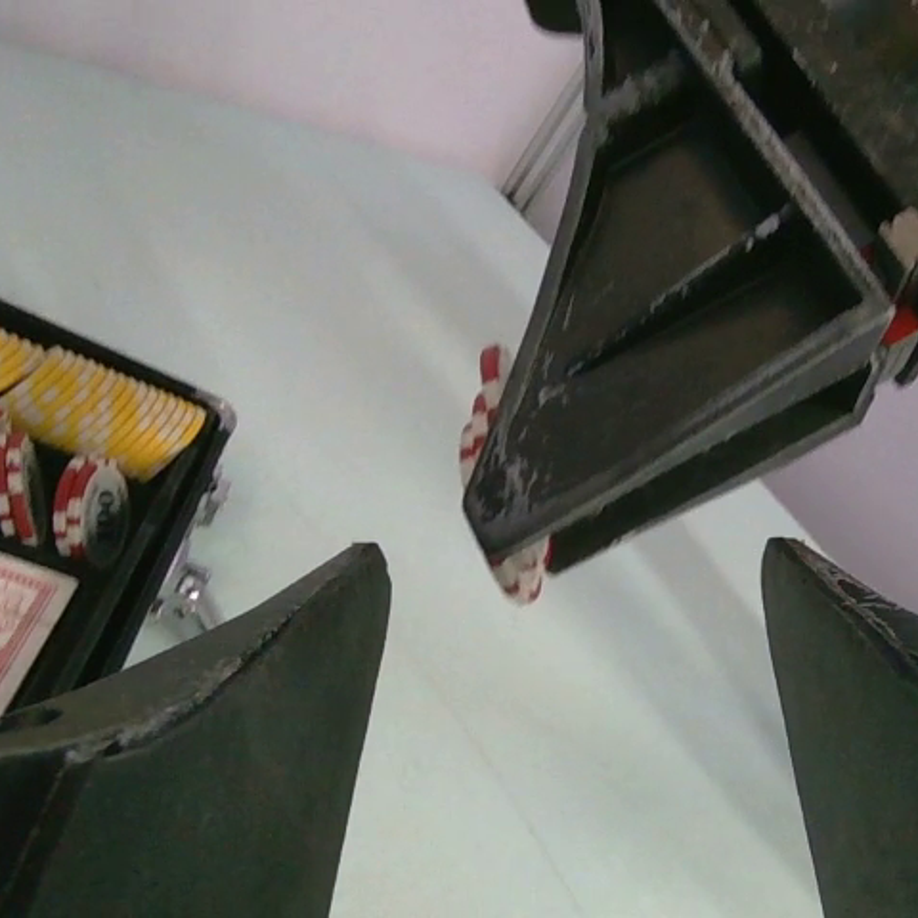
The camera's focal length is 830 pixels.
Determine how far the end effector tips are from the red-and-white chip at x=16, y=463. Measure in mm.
202 mm

